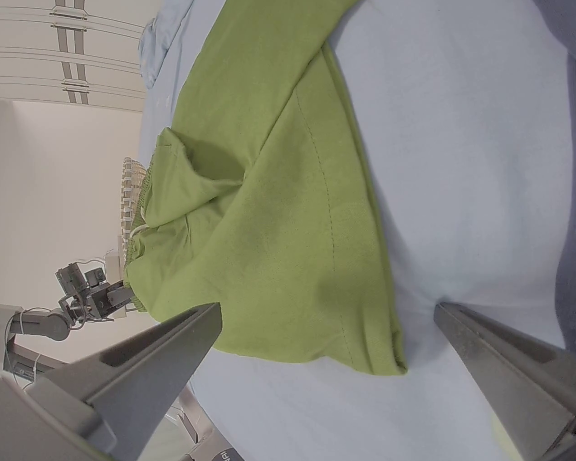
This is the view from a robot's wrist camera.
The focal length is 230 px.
Q: Camera-to-spot at 269,183 range? I need it in millimetres.
A: 122 mm or so.
Q: Camera-to-spot at 276,389 range? I need it in millimetres.
A: 159 mm or so.
Q: Camera-to-spot at 402,337 range? I need it in millimetres.
A: 82 mm or so.
Q: Camera-to-spot at 492,228 range? I need it in millimetres.
A: 55 mm or so.
Q: Camera-to-spot at 258,134 range? I need it in millimetres.
A: 137 mm or so.
Q: Camera-to-spot at 341,389 range? I need it in millimetres.
A: 110 mm or so.
Q: Give me the depth of the spot at 369,55. I need it in millimetres.
A: 80 mm or so.
